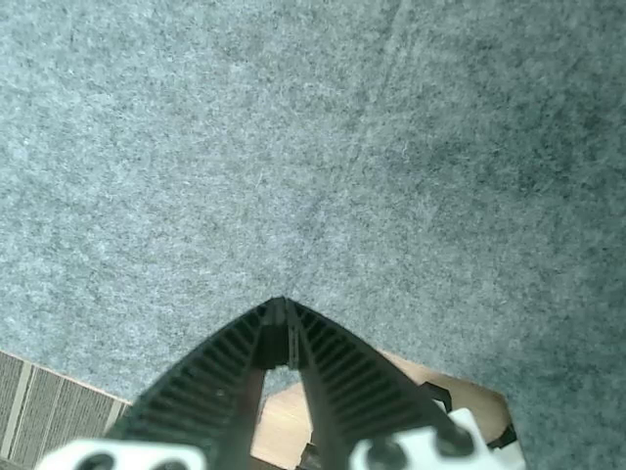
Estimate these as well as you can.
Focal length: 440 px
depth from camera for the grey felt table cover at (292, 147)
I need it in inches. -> 8.4
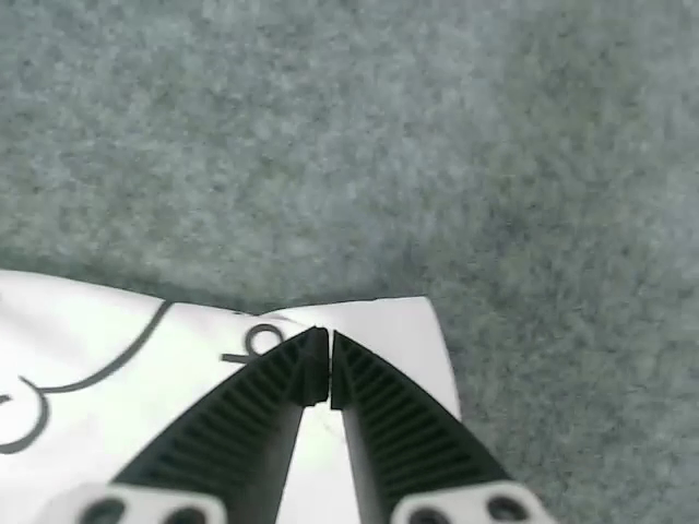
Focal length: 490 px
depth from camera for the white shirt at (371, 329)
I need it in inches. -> 6.1
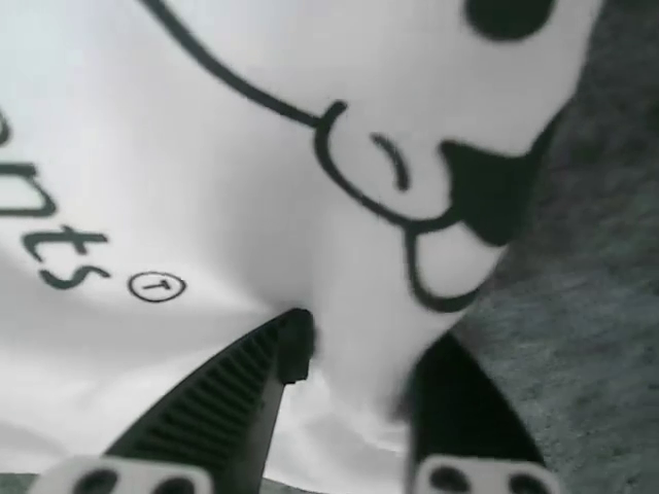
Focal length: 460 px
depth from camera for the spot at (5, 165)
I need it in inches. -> 3.6
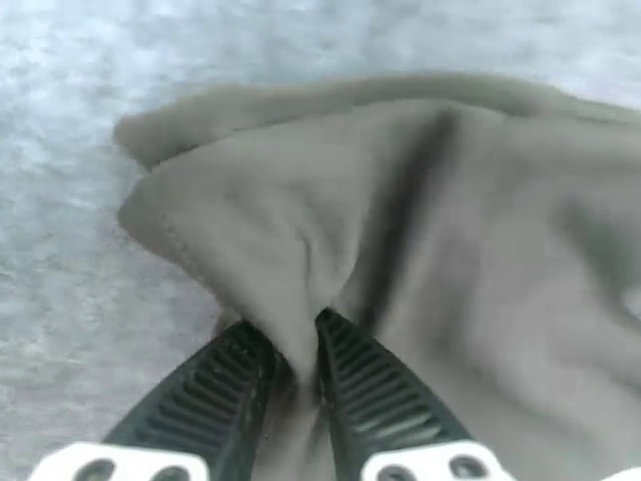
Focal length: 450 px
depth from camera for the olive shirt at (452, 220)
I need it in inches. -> 4.7
